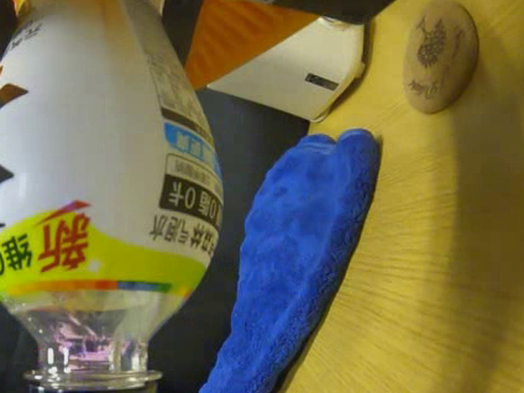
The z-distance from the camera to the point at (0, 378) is 57 centimeters.
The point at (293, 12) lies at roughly 10 centimeters from the camera.
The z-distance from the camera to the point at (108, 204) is 7 centimeters.
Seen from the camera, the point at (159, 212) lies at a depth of 8 centimeters.
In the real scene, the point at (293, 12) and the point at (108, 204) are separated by 8 centimeters, point to point.
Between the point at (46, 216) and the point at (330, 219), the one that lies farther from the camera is the point at (330, 219).
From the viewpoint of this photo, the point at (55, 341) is 7 centimeters away.
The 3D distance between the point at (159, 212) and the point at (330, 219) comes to 43 centimeters.
